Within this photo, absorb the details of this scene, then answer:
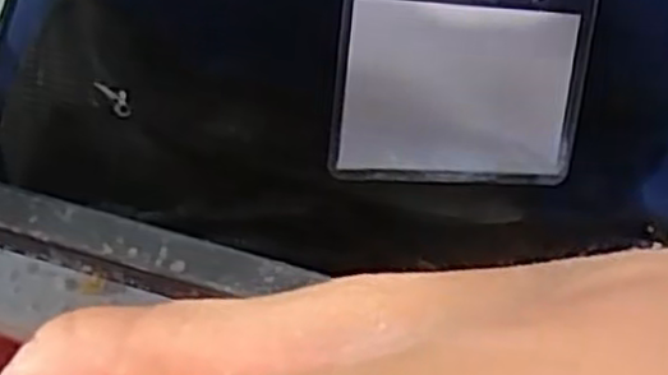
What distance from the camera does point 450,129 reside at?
361 millimetres

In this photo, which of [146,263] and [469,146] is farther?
[469,146]

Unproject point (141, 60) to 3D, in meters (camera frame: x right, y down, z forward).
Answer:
(-0.080, -0.053, 0.374)

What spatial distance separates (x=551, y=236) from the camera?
37.8 centimetres

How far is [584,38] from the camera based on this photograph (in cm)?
36.7

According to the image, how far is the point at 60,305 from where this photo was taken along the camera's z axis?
0.31 metres

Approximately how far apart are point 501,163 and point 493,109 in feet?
0.08

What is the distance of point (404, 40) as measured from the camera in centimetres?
34.4

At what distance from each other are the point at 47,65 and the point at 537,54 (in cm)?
22.6

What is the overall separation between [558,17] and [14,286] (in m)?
0.23

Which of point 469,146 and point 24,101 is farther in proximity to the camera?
point 24,101

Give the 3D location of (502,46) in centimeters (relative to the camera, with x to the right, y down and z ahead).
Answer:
(6.6, -5.5, 35.8)

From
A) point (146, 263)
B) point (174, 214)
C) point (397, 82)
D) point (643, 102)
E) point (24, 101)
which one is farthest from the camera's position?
point (24, 101)

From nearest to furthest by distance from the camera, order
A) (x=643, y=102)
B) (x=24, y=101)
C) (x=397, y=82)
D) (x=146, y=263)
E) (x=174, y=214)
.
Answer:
(x=146, y=263) < (x=174, y=214) < (x=397, y=82) < (x=643, y=102) < (x=24, y=101)

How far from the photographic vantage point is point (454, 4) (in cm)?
34.7

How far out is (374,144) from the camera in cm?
35.0

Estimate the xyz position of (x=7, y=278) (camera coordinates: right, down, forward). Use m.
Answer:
(-0.115, 0.032, 0.313)

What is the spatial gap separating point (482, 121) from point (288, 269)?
0.426ft

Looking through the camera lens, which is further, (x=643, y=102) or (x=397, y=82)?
(x=643, y=102)

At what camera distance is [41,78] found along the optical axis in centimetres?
42.7

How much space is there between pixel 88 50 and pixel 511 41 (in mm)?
189

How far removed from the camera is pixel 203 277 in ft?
0.87

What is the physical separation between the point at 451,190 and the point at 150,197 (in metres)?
0.12
